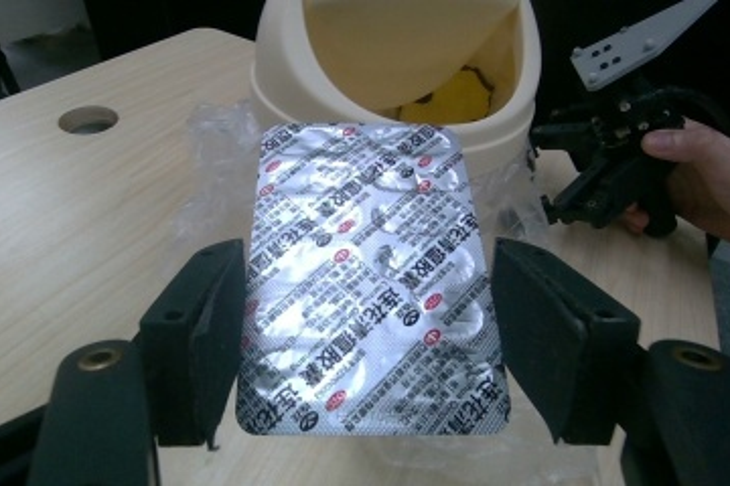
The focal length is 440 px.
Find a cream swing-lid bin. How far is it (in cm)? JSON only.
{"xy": [384, 61], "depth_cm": 21.0}
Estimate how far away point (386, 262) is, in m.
0.102
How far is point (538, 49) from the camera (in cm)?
19.2
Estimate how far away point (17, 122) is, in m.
0.382
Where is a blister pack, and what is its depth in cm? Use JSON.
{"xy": [368, 274], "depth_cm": 10.0}
